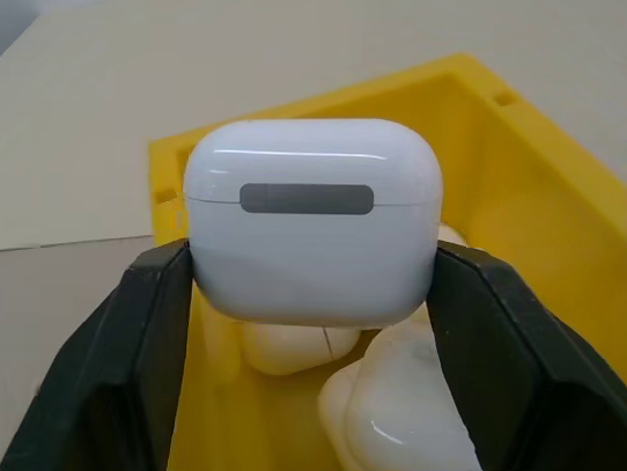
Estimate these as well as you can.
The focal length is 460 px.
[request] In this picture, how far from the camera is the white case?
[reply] Close to 8.5 centimetres.
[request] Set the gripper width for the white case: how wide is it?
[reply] The white case: about 4.9 centimetres.
